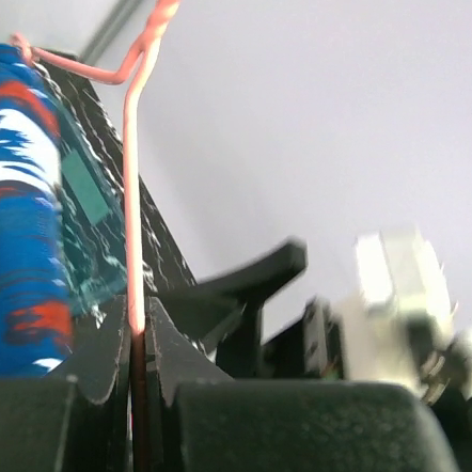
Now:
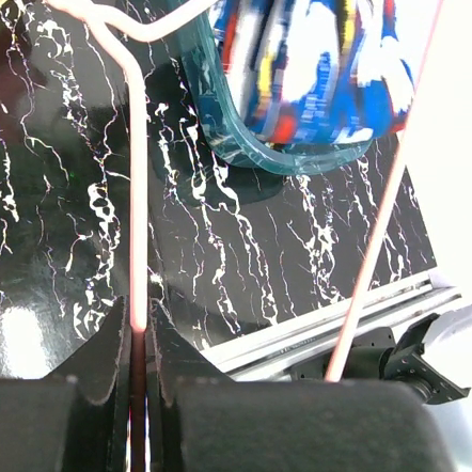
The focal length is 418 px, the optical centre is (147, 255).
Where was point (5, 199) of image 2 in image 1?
out of view
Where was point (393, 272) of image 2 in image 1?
hidden
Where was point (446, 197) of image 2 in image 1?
hidden
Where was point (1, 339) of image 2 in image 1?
out of view
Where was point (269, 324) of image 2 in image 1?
hidden
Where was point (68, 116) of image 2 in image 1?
out of view
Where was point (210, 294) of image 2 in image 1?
hidden
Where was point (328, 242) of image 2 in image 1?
hidden
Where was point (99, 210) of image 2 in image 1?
out of view
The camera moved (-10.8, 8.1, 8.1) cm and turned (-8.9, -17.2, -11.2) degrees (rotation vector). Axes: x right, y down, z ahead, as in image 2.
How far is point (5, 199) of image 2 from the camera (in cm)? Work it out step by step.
Match in image 1: out of view, so can't triangulate
Depth by eye ≈ 39.9 cm
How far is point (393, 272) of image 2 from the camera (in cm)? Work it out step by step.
Match in image 1: hidden, so can't triangulate
Depth by eye ≈ 63.7 cm
